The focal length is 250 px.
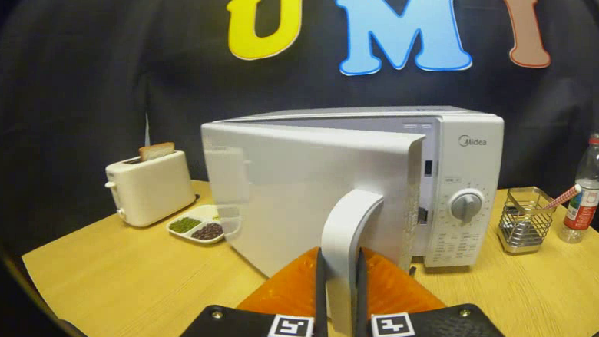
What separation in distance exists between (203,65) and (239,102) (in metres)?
0.236

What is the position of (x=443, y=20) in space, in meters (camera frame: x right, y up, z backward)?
(0.348, 0.430, -0.450)

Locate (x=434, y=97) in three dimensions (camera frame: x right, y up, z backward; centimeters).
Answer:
(32.4, 19.9, -52.6)

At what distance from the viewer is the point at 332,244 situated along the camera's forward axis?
0.126 meters

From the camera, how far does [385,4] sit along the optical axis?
1.644ft

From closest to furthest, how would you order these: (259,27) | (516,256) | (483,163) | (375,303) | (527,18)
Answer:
(375,303) → (483,163) → (516,256) → (527,18) → (259,27)

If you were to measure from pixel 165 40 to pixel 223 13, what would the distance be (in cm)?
31.6

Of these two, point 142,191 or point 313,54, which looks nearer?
point 142,191

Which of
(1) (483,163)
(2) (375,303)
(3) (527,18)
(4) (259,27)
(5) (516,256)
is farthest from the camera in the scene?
(4) (259,27)

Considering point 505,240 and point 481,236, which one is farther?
point 505,240

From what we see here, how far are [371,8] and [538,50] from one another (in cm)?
49.6

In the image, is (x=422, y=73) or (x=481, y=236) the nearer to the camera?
(x=481, y=236)

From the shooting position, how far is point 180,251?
1.384 feet

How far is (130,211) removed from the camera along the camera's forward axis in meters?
0.489

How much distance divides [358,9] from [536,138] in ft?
2.101

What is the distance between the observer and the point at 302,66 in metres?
0.653

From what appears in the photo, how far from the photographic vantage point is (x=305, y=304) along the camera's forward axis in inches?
3.47

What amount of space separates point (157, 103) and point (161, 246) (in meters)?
0.731

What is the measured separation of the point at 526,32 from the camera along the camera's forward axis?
35.8cm

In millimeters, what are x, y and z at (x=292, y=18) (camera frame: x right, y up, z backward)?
(-39, 505, -624)

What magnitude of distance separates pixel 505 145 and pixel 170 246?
2.724ft

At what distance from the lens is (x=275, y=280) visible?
0.354 feet

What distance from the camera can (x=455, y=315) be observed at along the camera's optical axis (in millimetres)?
59
